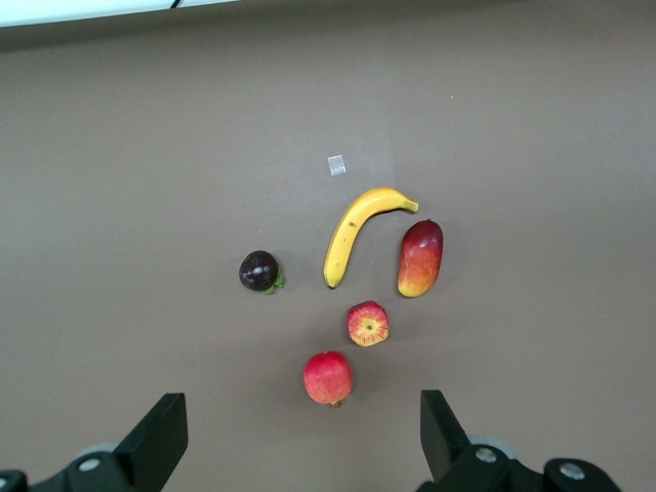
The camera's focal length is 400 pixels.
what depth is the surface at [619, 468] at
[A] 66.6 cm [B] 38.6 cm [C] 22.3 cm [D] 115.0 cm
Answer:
A
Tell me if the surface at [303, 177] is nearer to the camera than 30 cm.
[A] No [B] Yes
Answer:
A
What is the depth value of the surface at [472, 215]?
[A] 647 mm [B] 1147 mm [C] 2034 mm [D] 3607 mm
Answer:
A
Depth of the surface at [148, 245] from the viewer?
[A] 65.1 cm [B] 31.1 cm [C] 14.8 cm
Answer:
A
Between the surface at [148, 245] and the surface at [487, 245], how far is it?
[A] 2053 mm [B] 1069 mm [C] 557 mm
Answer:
C
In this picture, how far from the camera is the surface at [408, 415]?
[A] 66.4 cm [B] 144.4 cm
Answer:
A
